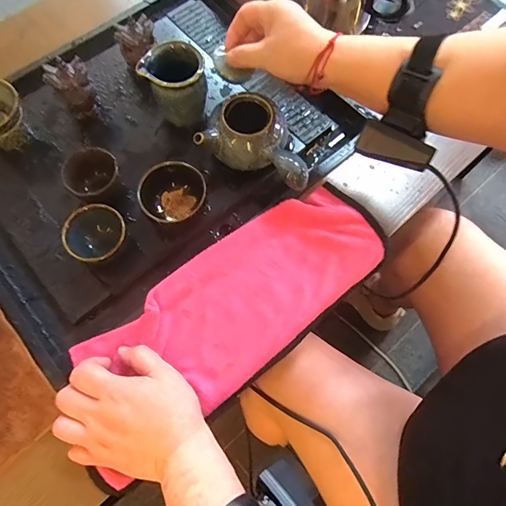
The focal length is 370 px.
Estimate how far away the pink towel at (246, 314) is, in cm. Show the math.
Edges: (118, 374), (351, 201)
Physical size ≈ 30.4 cm
Apparent size = √((351 - 118)² + (374 - 201)²) = 290 px
Distance = focal length · physical size / apparent size = 370 · 30.4 / 290 = 38.8 cm
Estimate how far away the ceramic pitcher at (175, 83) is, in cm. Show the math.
Edges: (177, 39), (177, 126)
Physical size ≈ 10.4 cm
Apparent size = 126 - 39 = 87 px
Distance = focal length · physical size / apparent size = 370 · 10.4 / 87 = 44.2 cm
